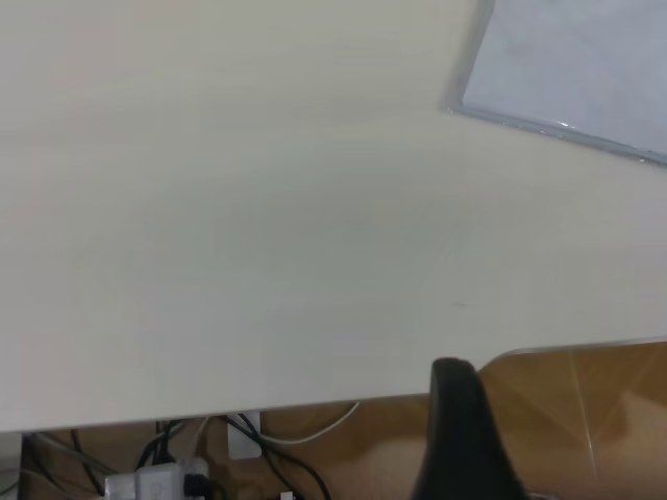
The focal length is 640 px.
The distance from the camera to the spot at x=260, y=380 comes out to 18 inches.
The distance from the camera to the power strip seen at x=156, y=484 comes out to 43 inches.
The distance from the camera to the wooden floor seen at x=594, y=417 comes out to 47 inches.
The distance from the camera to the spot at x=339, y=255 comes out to 19 inches.
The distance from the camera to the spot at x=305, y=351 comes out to 18 inches.
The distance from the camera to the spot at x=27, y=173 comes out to 20 inches.
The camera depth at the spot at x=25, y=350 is 18 inches.
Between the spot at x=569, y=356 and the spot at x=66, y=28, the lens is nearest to the spot at x=66, y=28.
